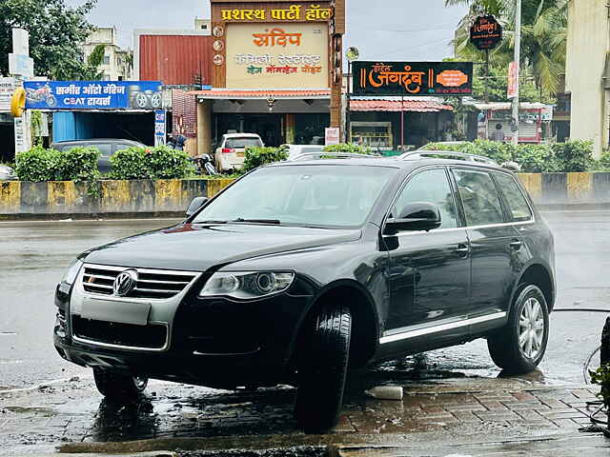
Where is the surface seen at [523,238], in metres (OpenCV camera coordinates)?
(1.75, 0.08, 7.39)

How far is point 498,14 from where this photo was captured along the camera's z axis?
5091cm

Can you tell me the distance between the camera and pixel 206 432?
5672 mm

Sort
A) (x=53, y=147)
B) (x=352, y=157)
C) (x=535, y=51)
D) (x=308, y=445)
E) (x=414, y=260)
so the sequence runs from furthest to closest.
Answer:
(x=535, y=51) > (x=53, y=147) > (x=352, y=157) > (x=414, y=260) > (x=308, y=445)

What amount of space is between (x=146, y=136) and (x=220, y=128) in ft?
11.7

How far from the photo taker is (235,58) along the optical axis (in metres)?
42.2

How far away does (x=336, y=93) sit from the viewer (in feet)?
87.9

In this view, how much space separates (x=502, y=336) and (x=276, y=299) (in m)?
2.70

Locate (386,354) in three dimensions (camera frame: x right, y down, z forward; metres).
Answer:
(0.53, 0.82, 5.97)

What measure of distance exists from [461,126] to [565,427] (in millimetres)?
42659

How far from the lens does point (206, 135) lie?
4216cm

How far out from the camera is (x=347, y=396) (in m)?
6.57

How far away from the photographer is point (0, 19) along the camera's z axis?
45594 millimetres

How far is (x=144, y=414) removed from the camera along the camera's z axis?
20.2 feet

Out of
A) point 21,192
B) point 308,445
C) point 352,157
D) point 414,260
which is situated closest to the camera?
point 308,445

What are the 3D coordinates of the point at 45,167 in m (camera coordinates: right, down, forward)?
(-6.15, -1.46, 21.83)

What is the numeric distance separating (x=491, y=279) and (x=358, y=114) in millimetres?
36492

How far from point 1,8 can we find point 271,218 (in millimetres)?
42928

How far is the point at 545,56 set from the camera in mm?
53438

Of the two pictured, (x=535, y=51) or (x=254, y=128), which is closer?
(x=254, y=128)

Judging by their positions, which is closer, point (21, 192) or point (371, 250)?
point (371, 250)

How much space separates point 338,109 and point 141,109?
13.0 meters

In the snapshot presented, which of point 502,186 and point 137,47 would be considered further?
point 137,47
